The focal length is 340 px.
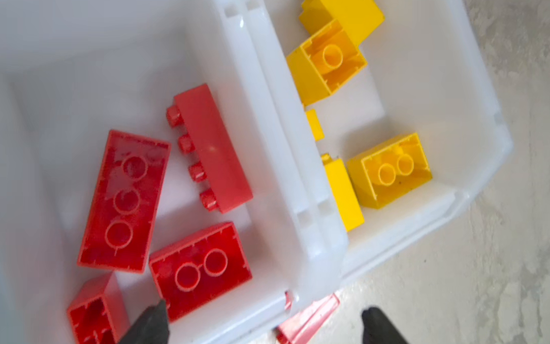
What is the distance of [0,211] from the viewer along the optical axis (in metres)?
0.123

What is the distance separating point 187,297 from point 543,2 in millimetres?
375

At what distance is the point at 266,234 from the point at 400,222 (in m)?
0.080

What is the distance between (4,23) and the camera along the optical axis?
12.9 cm

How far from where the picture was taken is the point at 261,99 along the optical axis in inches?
5.59

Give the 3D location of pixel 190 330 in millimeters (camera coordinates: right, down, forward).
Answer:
(-41, 70, 171)

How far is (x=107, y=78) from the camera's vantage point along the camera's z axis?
0.188 m

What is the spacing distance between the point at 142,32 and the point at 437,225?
204 mm

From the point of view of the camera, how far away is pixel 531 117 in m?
0.294

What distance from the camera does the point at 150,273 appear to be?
0.196 meters

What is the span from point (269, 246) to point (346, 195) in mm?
52

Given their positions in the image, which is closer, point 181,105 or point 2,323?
point 2,323

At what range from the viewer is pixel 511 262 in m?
0.286

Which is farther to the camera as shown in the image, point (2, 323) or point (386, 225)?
point (386, 225)

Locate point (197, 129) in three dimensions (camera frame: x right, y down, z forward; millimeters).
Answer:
(-40, -21, 175)

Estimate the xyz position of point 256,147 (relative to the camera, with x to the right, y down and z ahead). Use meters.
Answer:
(-0.009, -0.011, 0.154)

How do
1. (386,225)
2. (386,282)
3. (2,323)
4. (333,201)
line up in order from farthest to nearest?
(386,282) → (386,225) → (333,201) → (2,323)

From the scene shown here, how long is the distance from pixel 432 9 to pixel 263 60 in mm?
117

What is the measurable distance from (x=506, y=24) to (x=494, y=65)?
38 mm

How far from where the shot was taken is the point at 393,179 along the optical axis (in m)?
0.226

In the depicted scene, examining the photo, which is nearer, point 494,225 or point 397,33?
point 397,33

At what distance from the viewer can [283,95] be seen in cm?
14.2

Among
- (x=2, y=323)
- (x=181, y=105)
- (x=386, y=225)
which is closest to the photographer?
(x=2, y=323)
